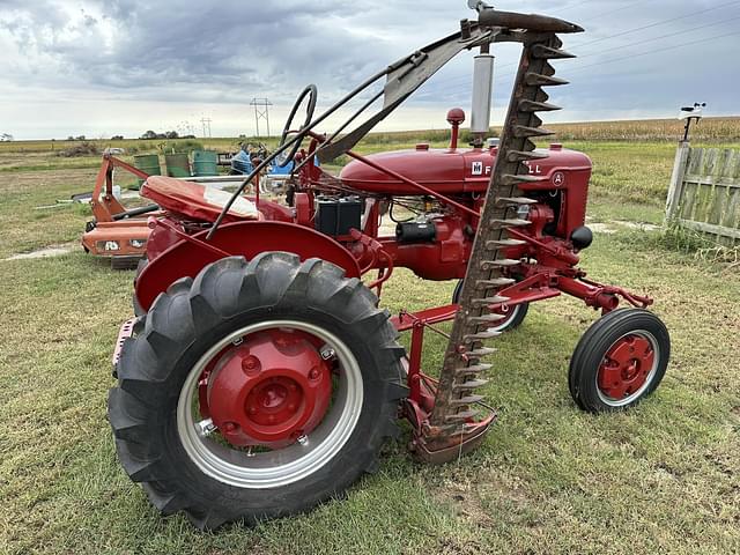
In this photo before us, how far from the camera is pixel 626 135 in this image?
33188 millimetres

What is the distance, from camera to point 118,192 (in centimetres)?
968

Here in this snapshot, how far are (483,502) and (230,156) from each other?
20.8m

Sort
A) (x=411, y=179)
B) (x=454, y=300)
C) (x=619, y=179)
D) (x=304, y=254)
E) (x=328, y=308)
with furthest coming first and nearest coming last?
1. (x=619, y=179)
2. (x=454, y=300)
3. (x=411, y=179)
4. (x=304, y=254)
5. (x=328, y=308)

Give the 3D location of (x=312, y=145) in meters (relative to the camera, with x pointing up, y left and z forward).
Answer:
(0.72, 0.31, 2.75)

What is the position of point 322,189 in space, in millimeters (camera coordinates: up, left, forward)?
(530, 287, 3039)

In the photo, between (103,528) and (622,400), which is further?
(622,400)

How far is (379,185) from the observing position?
2.93m

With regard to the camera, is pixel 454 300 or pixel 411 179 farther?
pixel 454 300

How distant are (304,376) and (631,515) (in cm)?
153

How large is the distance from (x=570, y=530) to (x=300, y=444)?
1198 millimetres

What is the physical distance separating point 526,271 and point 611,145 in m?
28.9

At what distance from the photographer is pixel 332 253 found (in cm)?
247

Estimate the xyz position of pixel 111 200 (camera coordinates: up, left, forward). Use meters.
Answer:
(1.02, 3.42, 6.73)

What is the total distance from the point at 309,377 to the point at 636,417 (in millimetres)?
1961

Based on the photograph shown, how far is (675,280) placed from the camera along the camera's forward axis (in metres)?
5.43

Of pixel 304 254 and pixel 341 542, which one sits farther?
pixel 304 254

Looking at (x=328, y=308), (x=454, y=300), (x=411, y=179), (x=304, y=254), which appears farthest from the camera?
(x=454, y=300)

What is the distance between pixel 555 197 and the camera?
3.36 meters

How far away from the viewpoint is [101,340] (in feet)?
13.2

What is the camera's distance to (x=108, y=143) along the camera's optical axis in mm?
47438

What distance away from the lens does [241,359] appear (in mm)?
2102

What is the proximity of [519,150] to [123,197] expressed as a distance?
1267cm
